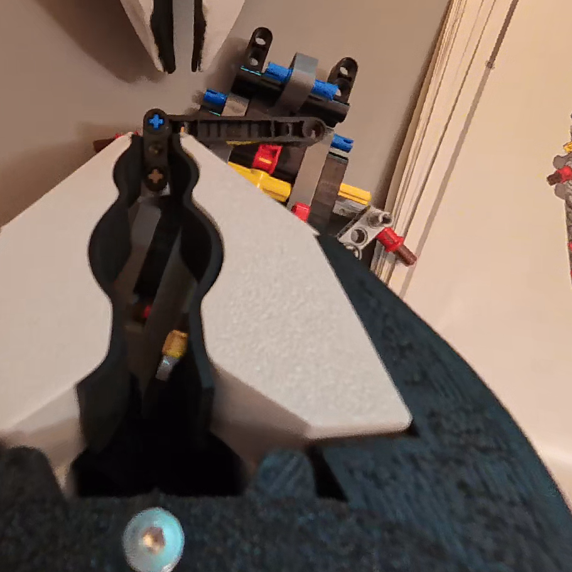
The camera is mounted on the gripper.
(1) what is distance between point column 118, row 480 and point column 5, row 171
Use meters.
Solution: ~0.112 meters.
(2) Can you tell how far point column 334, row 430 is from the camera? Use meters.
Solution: ~0.071 meters.
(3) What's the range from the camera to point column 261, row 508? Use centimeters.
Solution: ~5.8 centimeters.
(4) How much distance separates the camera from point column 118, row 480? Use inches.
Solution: ~6.9 inches.
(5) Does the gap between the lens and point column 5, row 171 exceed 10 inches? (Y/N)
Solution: N.
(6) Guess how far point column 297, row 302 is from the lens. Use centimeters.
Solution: ~8.6 centimeters.
